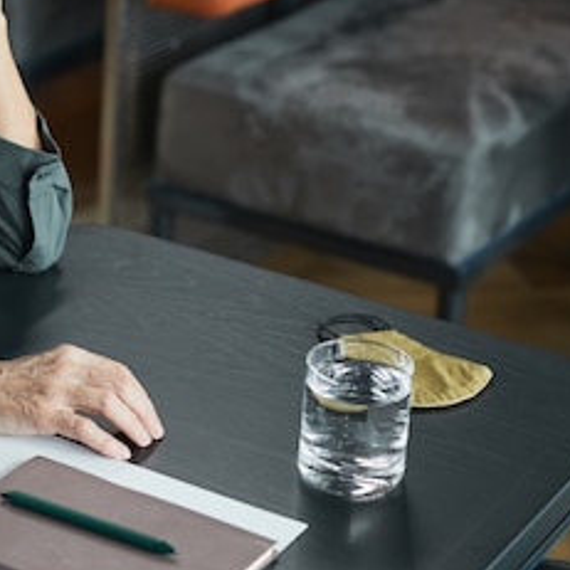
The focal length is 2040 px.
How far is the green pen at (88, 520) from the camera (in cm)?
157.4
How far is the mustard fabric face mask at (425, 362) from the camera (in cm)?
189.5
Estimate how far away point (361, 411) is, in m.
1.695
